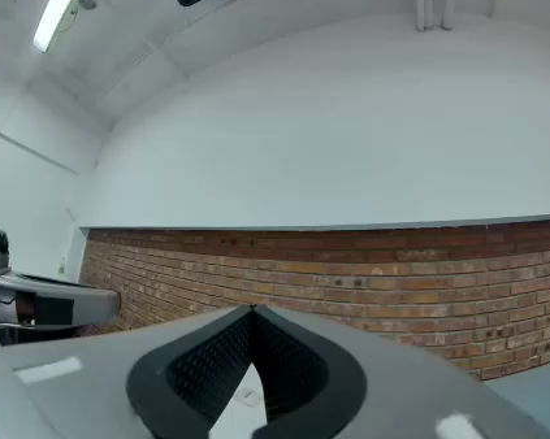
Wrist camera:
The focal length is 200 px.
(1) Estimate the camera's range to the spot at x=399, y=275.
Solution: About 72.9 centimeters from the camera.
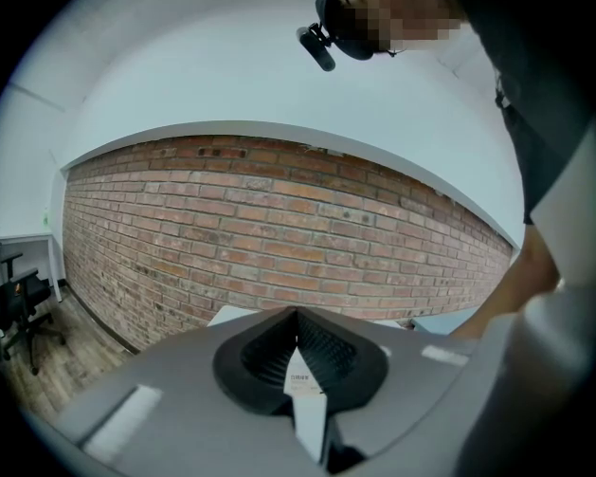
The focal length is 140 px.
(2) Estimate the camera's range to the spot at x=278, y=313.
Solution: About 9.1 centimeters from the camera.
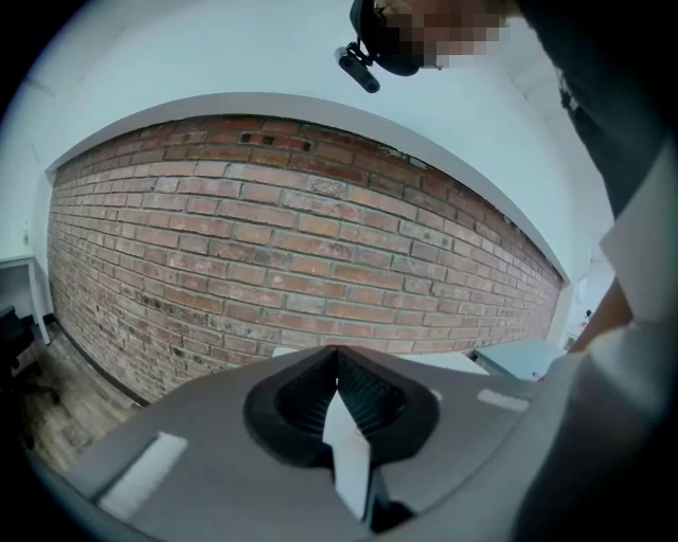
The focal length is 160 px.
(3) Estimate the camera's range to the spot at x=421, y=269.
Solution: About 49.8 centimeters from the camera.
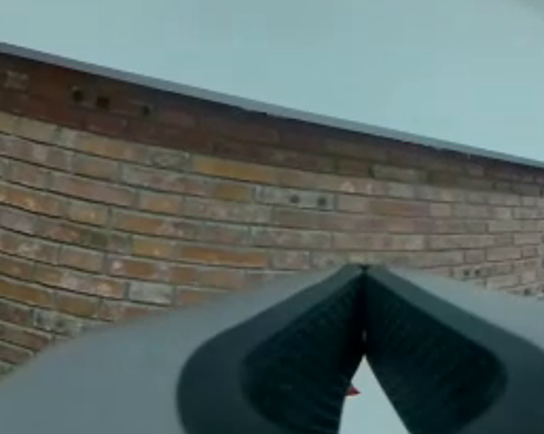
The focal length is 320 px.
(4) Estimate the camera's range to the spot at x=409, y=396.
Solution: About 9.4 centimeters from the camera.
